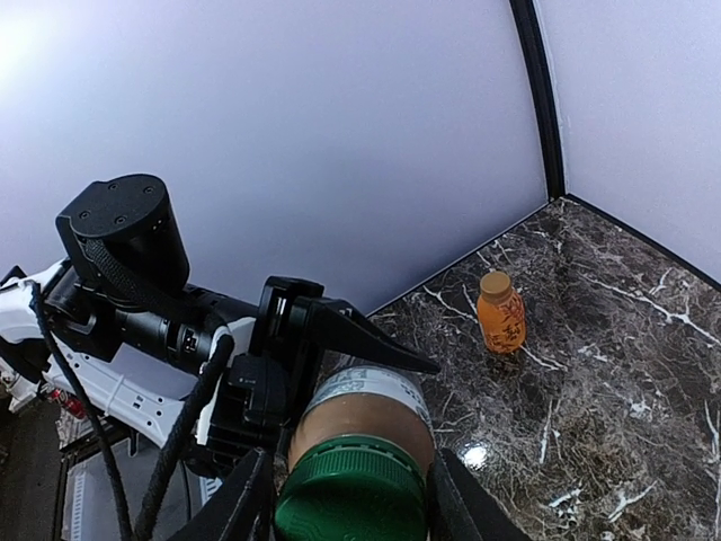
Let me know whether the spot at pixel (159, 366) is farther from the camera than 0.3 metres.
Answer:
Yes
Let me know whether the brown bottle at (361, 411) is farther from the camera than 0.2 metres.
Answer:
No
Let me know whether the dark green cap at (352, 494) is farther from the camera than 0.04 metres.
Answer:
Yes
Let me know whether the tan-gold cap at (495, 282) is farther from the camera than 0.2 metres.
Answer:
Yes
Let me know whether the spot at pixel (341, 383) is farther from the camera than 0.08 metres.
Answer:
Yes
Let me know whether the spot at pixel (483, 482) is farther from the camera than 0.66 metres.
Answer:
No
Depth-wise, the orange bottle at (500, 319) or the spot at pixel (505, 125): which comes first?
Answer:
orange bottle at (500, 319)
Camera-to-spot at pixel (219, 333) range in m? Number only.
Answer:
0.161
